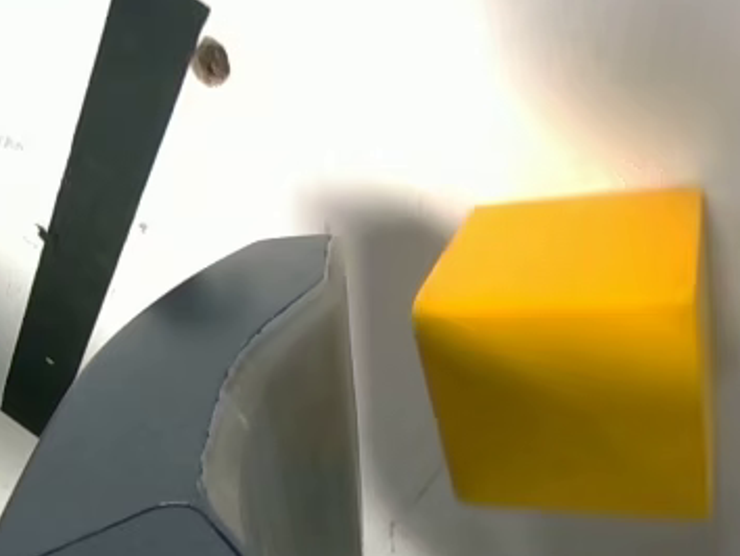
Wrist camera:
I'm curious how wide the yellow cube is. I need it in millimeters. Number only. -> 40
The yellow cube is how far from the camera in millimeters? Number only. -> 114
